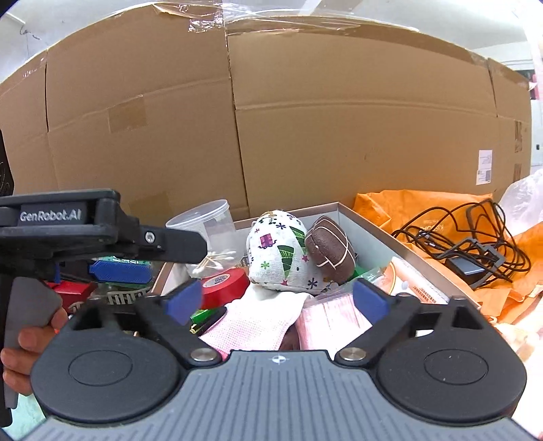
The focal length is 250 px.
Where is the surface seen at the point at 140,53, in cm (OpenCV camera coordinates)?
(-22.2, -26.8, 29.5)

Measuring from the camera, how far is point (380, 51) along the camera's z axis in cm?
37.3

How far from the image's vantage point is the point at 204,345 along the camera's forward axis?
0.058m

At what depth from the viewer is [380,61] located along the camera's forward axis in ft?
1.242

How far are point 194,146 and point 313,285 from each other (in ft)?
0.893

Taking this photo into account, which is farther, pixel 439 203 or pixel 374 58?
pixel 439 203

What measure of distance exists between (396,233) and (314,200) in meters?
0.156

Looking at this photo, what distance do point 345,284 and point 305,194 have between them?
216 mm

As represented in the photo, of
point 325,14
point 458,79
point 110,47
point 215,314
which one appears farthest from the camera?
point 458,79

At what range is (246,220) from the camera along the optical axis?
0.406 metres

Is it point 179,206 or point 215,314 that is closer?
point 215,314

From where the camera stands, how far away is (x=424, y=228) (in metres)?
0.430

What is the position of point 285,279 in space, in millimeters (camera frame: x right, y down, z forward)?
(6, 60, 248)

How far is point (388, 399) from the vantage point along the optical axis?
38 mm

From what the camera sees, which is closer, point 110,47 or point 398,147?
point 110,47

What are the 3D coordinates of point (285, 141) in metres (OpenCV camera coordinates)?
(0.010, -0.126, 0.394)

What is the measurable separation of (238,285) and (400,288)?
0.173 metres

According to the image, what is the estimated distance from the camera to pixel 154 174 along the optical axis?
36.6cm

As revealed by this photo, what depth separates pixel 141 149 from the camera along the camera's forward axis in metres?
0.348

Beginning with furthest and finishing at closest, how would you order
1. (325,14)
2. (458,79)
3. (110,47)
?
(458,79)
(325,14)
(110,47)

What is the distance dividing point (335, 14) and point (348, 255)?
42.4 centimetres

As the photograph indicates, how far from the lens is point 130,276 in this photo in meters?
0.193

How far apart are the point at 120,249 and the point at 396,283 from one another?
22.6cm
